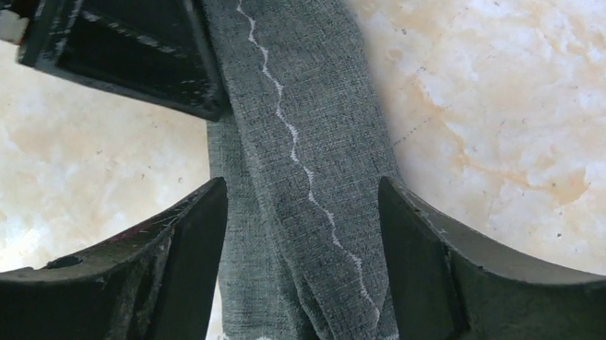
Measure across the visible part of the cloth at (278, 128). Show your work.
True size ≈ 8.9 cm
Opposite edges: (209, 138), (381, 115)
Size in pixels = √((381 - 209)² + (138 - 115)²) = 174 px
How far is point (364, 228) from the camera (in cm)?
18.4
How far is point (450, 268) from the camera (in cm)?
7.4
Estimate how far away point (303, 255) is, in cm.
17.7
